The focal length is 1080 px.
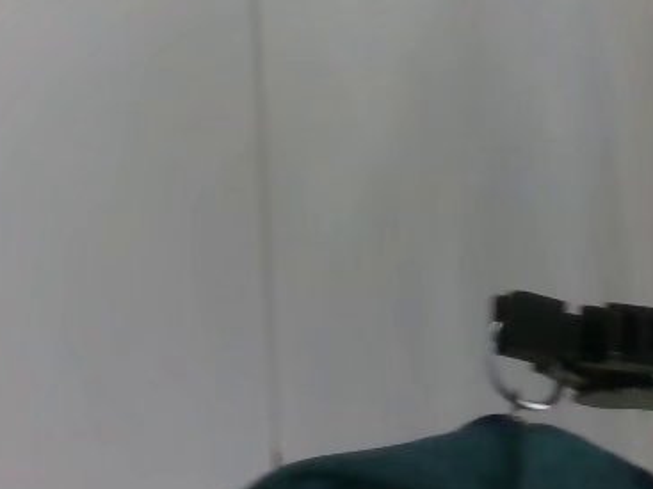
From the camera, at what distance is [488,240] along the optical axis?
3.216 ft

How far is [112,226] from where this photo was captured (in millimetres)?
593

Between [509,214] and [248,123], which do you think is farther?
[509,214]

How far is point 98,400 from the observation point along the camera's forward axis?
0.576 m

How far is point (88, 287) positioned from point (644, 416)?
2.894 ft

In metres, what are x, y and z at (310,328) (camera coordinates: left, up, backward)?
(0.011, -0.057, -0.740)

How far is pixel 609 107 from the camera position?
4.231ft

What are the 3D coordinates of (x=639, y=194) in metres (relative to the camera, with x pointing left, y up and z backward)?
(-0.388, 0.062, -1.351)

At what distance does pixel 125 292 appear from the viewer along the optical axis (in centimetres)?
59.7

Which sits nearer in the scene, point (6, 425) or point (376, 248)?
point (6, 425)

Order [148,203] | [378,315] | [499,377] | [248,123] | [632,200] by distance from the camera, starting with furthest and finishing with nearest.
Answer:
[632,200] → [499,377] → [378,315] → [248,123] → [148,203]

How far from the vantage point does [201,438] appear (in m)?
0.641

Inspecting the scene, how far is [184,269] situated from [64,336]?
98mm

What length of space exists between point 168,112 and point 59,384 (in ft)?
0.575

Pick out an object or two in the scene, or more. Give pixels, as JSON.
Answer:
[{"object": "ring", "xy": [529, 386]}]

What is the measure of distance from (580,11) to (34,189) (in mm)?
848

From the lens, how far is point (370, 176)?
82.1 centimetres

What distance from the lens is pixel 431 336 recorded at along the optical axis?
878 mm
